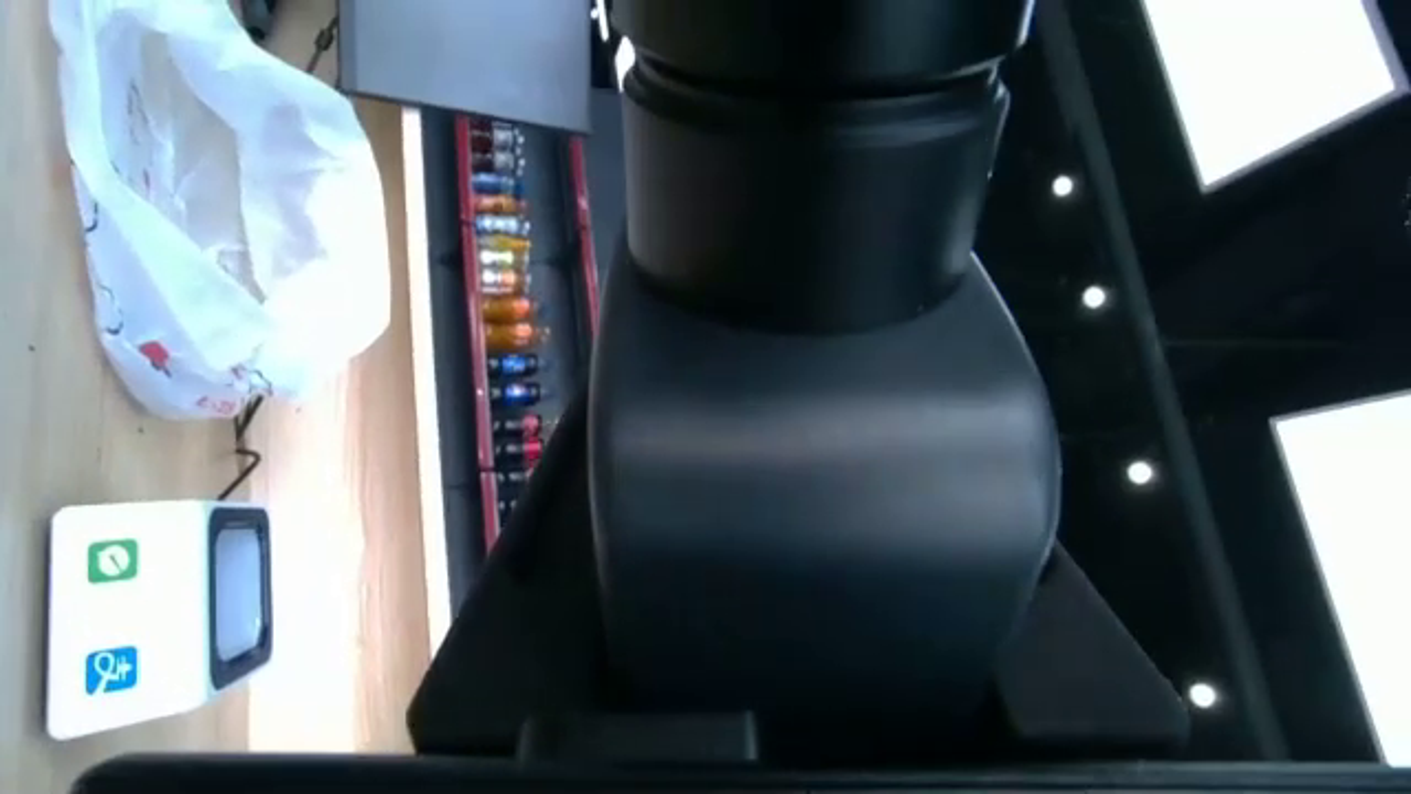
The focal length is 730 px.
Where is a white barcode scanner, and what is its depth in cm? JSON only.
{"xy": [159, 563], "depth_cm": 32.2}
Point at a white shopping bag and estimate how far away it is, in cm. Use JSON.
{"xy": [228, 186], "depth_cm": 58.9}
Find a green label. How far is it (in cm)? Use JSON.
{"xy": [111, 552], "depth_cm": 31.4}
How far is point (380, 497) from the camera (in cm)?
75.5
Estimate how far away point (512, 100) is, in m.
0.862
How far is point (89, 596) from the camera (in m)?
0.307
